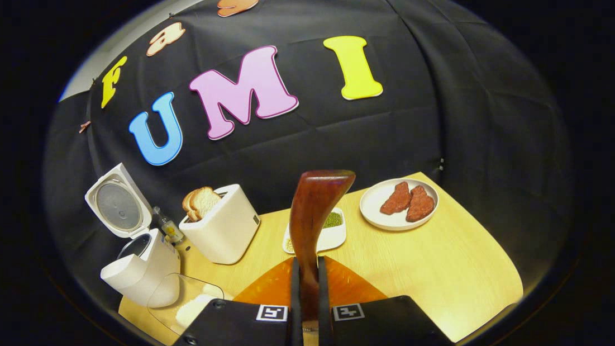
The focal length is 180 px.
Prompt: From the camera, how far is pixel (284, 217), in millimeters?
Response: 540 millimetres.

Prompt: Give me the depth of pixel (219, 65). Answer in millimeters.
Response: 497 millimetres.

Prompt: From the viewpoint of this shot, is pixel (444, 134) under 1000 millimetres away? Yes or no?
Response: Yes.

